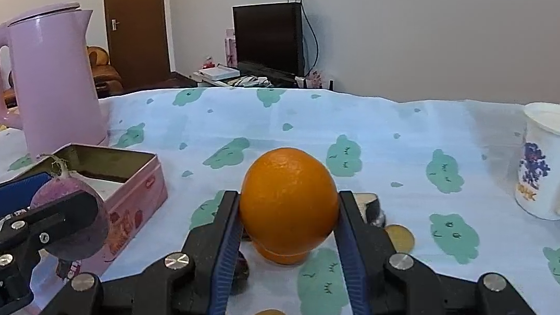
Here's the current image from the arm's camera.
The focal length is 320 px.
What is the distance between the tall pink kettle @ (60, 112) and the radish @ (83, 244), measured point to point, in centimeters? 32.0 cm
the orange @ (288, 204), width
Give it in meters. It measures about 0.036 m.
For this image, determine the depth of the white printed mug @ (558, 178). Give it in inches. About 8.3 in.
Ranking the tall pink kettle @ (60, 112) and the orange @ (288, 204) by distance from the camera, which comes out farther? My answer is the tall pink kettle.
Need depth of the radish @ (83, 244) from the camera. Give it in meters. The camera is 0.135 m from the radish @ (83, 244).
